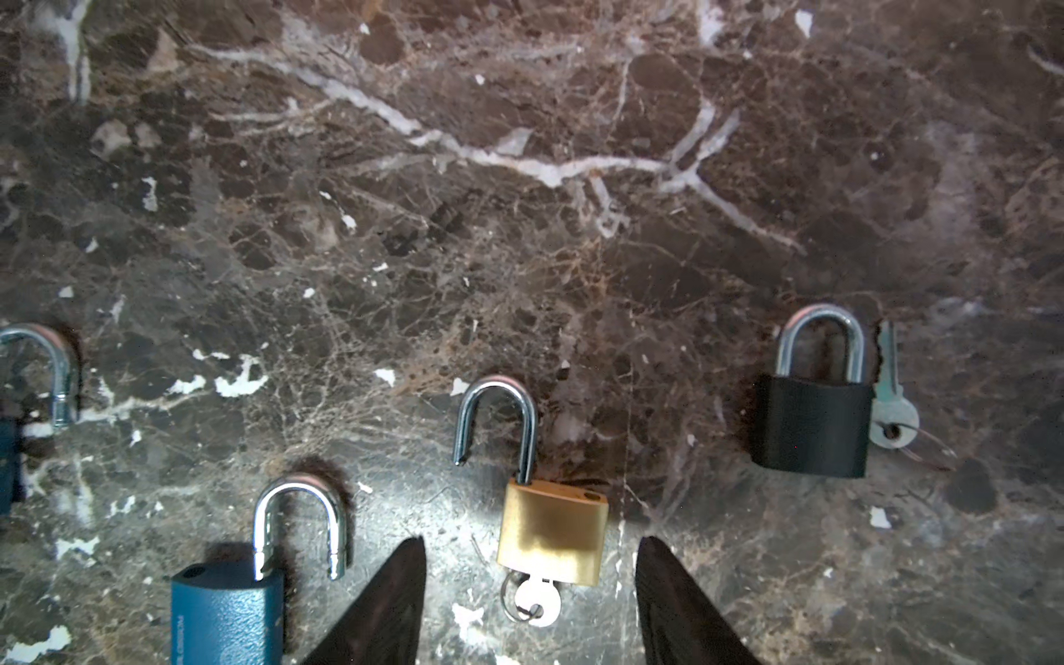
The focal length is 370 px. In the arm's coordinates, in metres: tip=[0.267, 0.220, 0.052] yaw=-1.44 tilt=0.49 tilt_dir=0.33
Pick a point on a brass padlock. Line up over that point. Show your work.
Brass padlock: pixel (552, 532)
Going straight down, the gripper lands at: (533, 506)
Error right in the picture ≈ 0.006 m
Error up in the picture ≈ -0.008 m
Picture right, in the arm's axes = (cos(yaw), sin(yaw)) = (cos(-1.44), sin(-1.44)) = (0.130, -0.991)
Picture up, in the arm's axes = (-sin(yaw), cos(yaw)) = (0.991, 0.130)
Move = error right * picture right + error up * picture up = 0.006 * (0.130, -0.991) + (-0.008) * (0.991, 0.130) = (-0.007, -0.007) m
Goal = tip + move = (0.267, 0.220) + (-0.007, -0.007) = (0.260, 0.213) m
Distance to move = sqrt((-0.007)^2 + (-0.007)^2) = 0.010 m
Already lined up (within 0.02 m)? 0.010 < 0.02, so yes
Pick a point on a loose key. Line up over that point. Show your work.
Loose key: pixel (891, 403)
Going straight down, the gripper lands at: (533, 506)
Error right in the picture ≈ 0.118 m
Error up in the picture ≈ 0.032 m
Picture right, in the arm's axes = (cos(yaw), sin(yaw)) = (cos(-1.44), sin(-1.44)) = (0.130, -0.991)
Picture up, in the arm's axes = (-sin(yaw), cos(yaw)) = (0.991, 0.130)
Move = error right * picture right + error up * picture up = 0.118 * (0.130, -0.991) + 0.032 * (0.991, 0.130) = (0.047, -0.113) m
Goal = tip + move = (0.267, 0.220) + (0.047, -0.113) = (0.314, 0.107) m
Distance to move = sqrt(0.047^2 + (-0.113)^2) = 0.122 m
Already lined up (within 0.02 m)? 0.122 >= 0.02, so no
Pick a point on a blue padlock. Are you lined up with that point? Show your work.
Blue padlock: pixel (228, 615)
Going straight down, the gripper lands at: (533, 506)
Error right in the picture ≈ -0.108 m
Error up in the picture ≈ -0.037 m
Picture right, in the arm's axes = (cos(yaw), sin(yaw)) = (cos(-1.44), sin(-1.44)) = (0.130, -0.991)
Picture up, in the arm's axes = (-sin(yaw), cos(yaw)) = (0.991, 0.130)
Move = error right * picture right + error up * picture up = -0.108 * (0.130, -0.991) + (-0.037) * (0.991, 0.130) = (-0.051, 0.102) m
Goal = tip + move = (0.267, 0.220) + (-0.051, 0.102) = (0.216, 0.322) m
Distance to move = sqrt((-0.051)^2 + 0.102^2) = 0.114 m
Lined up (within 0.02 m)? 0.114 >= 0.02, so no
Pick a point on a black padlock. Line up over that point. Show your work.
Black padlock: pixel (815, 425)
Going straight down, the gripper lands at: (533, 506)
Error right in the picture ≈ 0.088 m
Error up in the picture ≈ 0.027 m
Picture right, in the arm's axes = (cos(yaw), sin(yaw)) = (cos(-1.44), sin(-1.44)) = (0.130, -0.991)
Picture up, in the arm's axes = (-sin(yaw), cos(yaw)) = (0.991, 0.130)
Move = error right * picture right + error up * picture up = 0.088 * (0.130, -0.991) + 0.027 * (0.991, 0.130) = (0.038, -0.084) m
Goal = tip + move = (0.267, 0.220) + (0.038, -0.084) = (0.305, 0.136) m
Distance to move = sqrt(0.038^2 + (-0.084)^2) = 0.092 m
Already lined up (within 0.02 m)? 0.092 >= 0.02, so no
